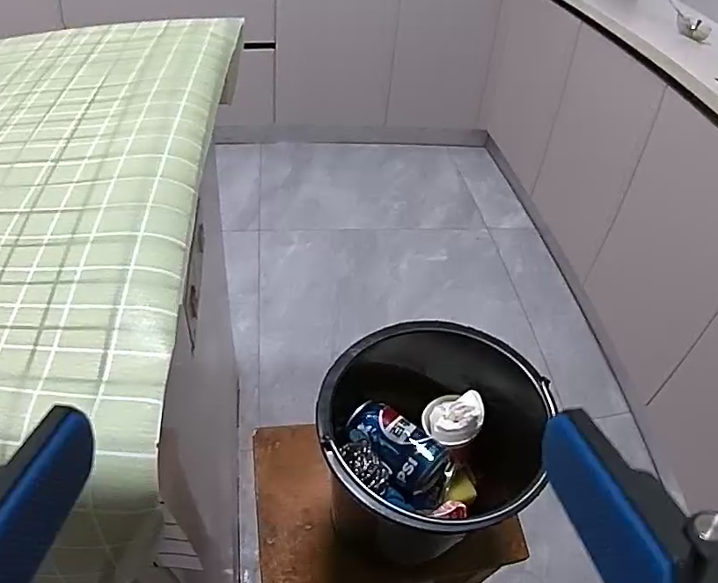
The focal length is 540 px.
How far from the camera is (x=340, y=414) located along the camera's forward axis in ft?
1.812

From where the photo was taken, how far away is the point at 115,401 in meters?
0.249

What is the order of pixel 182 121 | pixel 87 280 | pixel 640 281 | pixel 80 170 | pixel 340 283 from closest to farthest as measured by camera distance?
pixel 87 280, pixel 80 170, pixel 182 121, pixel 640 281, pixel 340 283

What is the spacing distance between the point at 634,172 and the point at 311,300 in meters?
0.934

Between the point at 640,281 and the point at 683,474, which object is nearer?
the point at 683,474

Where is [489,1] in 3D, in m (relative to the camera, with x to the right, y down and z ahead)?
(0.490, -1.028, 1.686)

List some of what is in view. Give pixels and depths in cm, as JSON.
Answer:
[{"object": "blue Pepsi can", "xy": [399, 442], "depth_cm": 54.5}, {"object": "low wooden stool", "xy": [289, 530], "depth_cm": 62.5}, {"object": "white paper cup", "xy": [450, 414], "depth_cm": 59.8}, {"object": "black bucket", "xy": [522, 414], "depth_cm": 55.8}]

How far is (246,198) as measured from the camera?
178.5cm

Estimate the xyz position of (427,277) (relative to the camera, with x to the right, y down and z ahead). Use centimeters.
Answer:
(20.4, -4.1, 160.1)

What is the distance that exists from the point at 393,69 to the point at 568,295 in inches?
40.00

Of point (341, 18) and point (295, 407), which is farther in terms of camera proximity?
point (341, 18)

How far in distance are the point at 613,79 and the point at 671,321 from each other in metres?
0.634

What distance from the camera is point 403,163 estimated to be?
2020 mm

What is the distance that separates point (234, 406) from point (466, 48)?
150.9cm

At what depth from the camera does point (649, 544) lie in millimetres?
68

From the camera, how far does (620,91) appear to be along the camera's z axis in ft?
3.938

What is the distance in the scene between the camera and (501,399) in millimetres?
584

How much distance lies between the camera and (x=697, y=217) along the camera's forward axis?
99.6 centimetres
